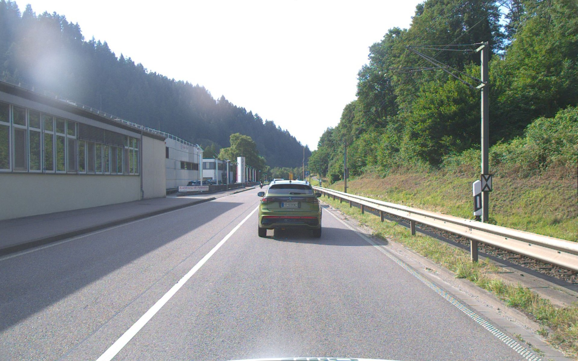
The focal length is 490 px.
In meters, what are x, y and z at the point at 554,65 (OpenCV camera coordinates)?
(25.00, -10.24, 46.53)

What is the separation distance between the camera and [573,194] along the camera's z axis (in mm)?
22234

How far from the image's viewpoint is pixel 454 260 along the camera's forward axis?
8683 millimetres

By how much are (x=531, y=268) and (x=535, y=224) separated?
14462 mm

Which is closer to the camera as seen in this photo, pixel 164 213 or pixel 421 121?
pixel 164 213

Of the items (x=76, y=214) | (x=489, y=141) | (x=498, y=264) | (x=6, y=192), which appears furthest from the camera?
(x=489, y=141)

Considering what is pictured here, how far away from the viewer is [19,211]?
1632 centimetres

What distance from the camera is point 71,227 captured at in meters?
13.4

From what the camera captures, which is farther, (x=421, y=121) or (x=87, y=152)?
(x=421, y=121)

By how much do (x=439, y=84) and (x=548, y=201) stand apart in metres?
24.6

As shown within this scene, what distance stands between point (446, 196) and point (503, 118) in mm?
13715

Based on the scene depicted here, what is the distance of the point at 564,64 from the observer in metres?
42.7

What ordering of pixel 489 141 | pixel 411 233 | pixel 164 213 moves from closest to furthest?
pixel 411 233, pixel 164 213, pixel 489 141

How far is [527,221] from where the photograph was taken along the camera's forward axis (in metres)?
22.2

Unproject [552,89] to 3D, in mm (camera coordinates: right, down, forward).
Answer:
(21783, -7036, 40841)

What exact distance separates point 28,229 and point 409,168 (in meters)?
47.8

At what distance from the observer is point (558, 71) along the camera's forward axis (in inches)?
1808

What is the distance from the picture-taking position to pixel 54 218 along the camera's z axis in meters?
16.2

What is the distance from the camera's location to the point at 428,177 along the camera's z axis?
45.3m

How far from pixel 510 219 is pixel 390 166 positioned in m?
45.0

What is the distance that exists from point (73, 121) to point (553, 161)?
2432 centimetres

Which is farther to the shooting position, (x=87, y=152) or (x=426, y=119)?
(x=426, y=119)

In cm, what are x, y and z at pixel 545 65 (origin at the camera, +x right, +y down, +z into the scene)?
(2132, -905, 4122)
